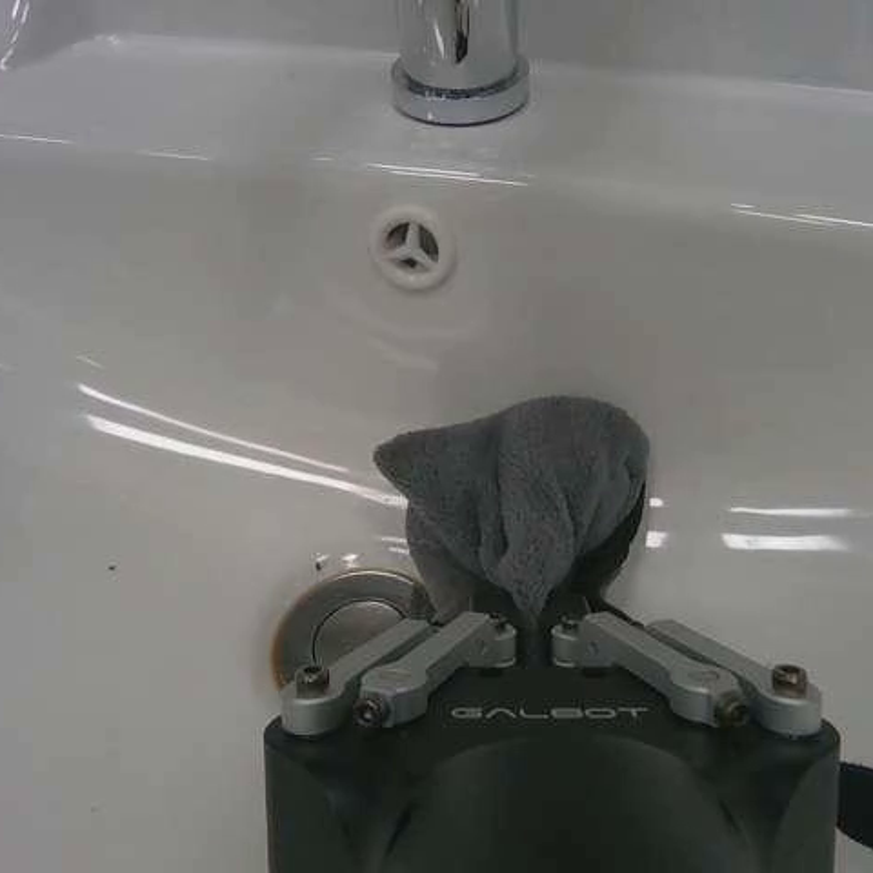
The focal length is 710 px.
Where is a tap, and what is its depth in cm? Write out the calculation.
Location: (459, 71)
Endpoints: (397, 62), (526, 62)
Size in pixels = 526 - 397 = 129 px
Actual size ≈ 4.5 cm
Distance from the camera = focal length · actual size / size in pixels = 710 · 4.5 / 129 = 24.8 cm
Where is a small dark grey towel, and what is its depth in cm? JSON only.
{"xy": [521, 490], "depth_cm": 18.8}
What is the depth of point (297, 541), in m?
0.26
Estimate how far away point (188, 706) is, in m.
0.23
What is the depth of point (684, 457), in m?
0.23
